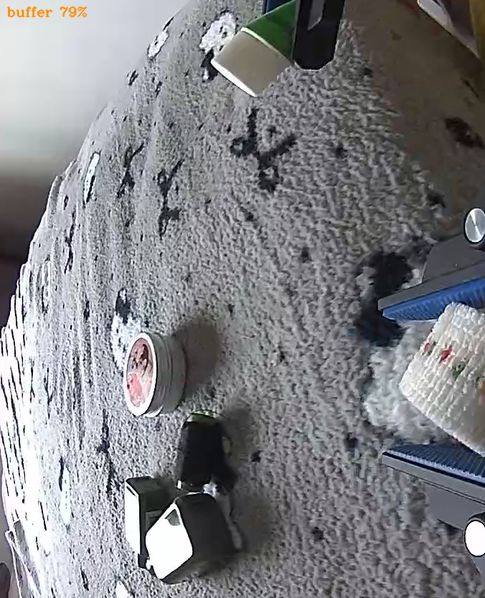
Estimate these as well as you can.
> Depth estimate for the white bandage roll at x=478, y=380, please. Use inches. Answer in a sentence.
That's 3.0 inches.
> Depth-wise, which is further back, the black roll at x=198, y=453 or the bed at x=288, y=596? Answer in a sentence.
The more distant is the black roll.
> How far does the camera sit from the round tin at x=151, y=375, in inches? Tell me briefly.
Estimated at 13.0 inches.
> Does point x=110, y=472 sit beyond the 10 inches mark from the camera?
yes
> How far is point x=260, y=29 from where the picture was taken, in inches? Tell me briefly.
About 6.3 inches.
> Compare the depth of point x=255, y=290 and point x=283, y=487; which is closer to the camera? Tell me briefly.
Going with point x=283, y=487.
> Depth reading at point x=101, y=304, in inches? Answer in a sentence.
I'd say 20.2 inches.
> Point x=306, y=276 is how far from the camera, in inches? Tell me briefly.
Roughly 9.7 inches.
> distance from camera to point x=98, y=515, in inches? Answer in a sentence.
Its depth is about 17.9 inches.
